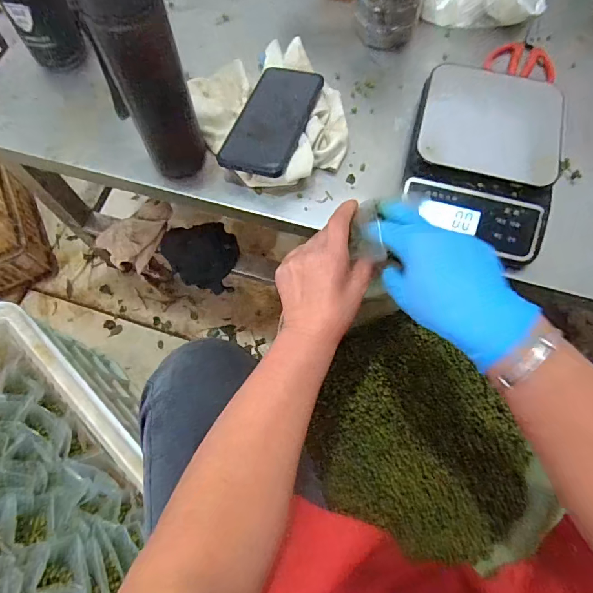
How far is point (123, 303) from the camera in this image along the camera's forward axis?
898 millimetres

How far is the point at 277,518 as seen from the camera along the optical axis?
0.307 metres

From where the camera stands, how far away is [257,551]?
0.949 ft

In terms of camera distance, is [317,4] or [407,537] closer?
[407,537]

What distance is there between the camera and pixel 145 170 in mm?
488

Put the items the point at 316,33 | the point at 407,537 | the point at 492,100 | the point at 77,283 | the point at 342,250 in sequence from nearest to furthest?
the point at 342,250 → the point at 492,100 → the point at 407,537 → the point at 316,33 → the point at 77,283

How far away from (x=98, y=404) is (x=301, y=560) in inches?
13.30

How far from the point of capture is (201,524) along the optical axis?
279 mm

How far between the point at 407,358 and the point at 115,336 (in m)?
0.611

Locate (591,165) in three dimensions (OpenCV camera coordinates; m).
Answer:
(0.343, -0.152, 0.481)

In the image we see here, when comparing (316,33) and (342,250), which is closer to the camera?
(342,250)

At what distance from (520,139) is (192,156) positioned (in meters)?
0.358

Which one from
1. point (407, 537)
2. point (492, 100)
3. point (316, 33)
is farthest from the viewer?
point (316, 33)

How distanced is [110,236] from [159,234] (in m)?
0.089

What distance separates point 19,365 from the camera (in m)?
0.589

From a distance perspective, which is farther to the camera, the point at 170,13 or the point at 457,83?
the point at 170,13

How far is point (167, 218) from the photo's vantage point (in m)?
0.714

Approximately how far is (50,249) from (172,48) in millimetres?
751

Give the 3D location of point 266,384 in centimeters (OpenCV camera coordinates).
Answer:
(-2.5, 7.3, 34.4)

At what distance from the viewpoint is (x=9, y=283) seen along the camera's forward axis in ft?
2.869

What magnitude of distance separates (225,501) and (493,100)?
472mm

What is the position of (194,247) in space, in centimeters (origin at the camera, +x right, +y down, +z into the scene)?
(-17.7, -8.4, 71.4)

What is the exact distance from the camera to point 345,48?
0.555m
